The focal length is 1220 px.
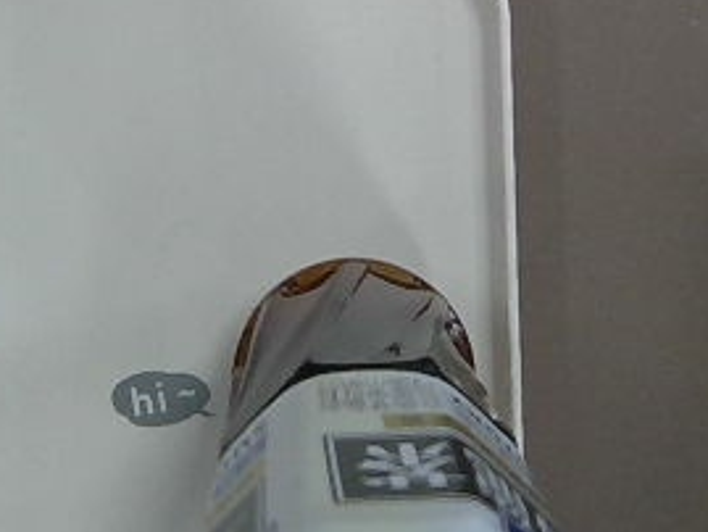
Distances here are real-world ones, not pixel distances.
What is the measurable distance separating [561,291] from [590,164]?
38 mm

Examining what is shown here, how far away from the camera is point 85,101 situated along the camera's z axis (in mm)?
350

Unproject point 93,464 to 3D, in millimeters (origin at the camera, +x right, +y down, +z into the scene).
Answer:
(-77, 58, 363)

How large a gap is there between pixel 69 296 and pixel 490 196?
12.7cm

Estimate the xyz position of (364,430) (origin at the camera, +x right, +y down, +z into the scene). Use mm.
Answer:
(2, 26, 199)

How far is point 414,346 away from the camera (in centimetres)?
25.2

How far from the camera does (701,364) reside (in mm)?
368

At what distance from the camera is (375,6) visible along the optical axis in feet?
1.148

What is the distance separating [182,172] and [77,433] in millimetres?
82

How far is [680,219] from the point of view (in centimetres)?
36.3

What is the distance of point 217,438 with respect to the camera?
363 millimetres

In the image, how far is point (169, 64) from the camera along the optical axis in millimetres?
350

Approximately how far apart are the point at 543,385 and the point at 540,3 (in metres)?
0.112

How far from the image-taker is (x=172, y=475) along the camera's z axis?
0.364 meters

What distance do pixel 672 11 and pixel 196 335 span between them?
0.553ft

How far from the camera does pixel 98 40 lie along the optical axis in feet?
1.141

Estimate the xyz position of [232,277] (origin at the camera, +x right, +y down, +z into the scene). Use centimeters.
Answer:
(-3.6, 0.3, 35.8)

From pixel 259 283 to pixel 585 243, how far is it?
0.096m
